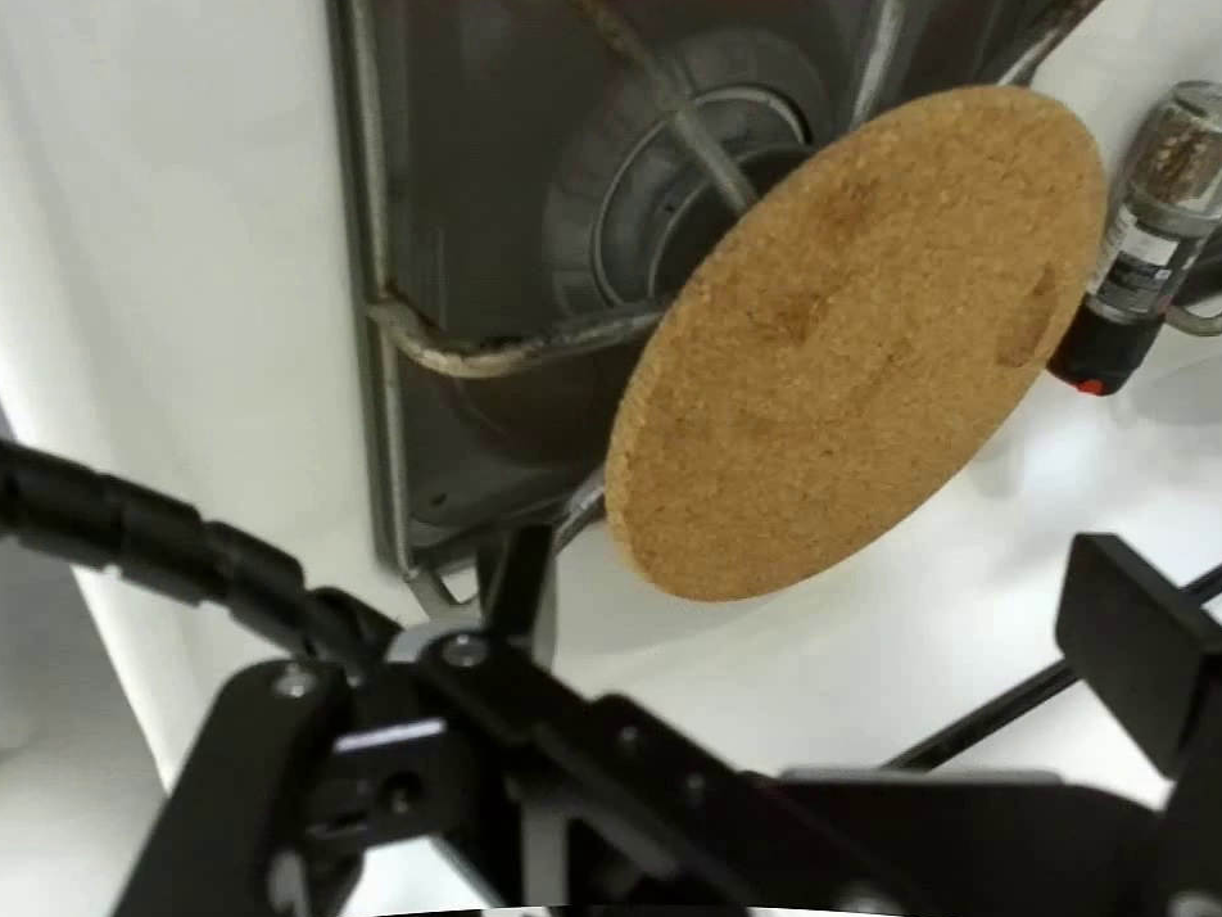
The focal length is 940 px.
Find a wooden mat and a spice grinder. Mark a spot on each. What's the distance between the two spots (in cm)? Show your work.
Wooden mat: pixel (863, 358), depth ≈ 26.9 cm
Spice grinder: pixel (1170, 222), depth ≈ 34.9 cm
Gap in the image plane ≈ 14.6 cm
Depth gap = 34.9 - 26.9 = 8.0 cm
Total distance = √(gap in the image plane² + depth gap²) = √(14.6² + 8.0²) = 16.6 cm
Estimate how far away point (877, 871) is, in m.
0.073
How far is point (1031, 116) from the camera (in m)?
0.236
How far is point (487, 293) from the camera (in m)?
0.259
